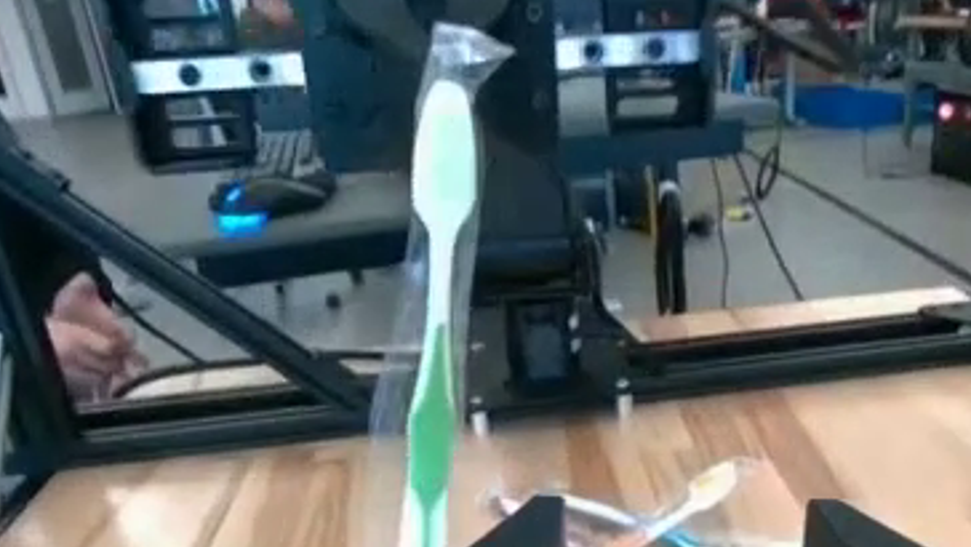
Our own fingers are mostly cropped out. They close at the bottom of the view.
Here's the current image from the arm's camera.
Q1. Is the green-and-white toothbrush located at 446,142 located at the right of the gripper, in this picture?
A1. no

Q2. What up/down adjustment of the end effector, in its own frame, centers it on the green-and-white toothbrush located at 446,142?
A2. 3.9 cm up

